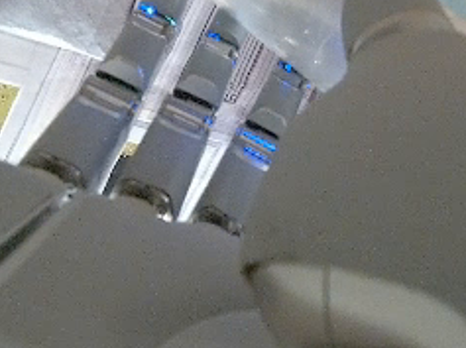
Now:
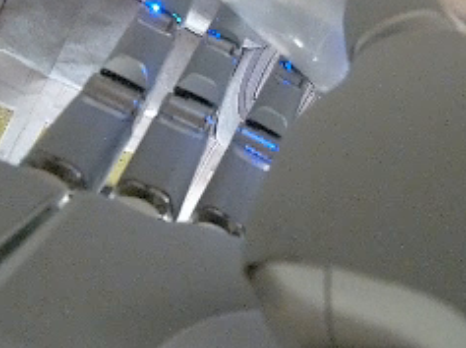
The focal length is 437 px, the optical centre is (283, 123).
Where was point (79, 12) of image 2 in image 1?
out of view
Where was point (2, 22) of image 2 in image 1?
out of view
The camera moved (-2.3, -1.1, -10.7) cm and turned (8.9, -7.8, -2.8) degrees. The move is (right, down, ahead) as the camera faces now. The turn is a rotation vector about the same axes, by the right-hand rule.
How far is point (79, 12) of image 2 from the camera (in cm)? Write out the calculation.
Match in image 1: out of view, so can't triangulate
Estimated depth ≈ 62.4 cm
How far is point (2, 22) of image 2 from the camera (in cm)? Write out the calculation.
Match in image 1: out of view, so can't triangulate
Estimated depth ≈ 59.9 cm
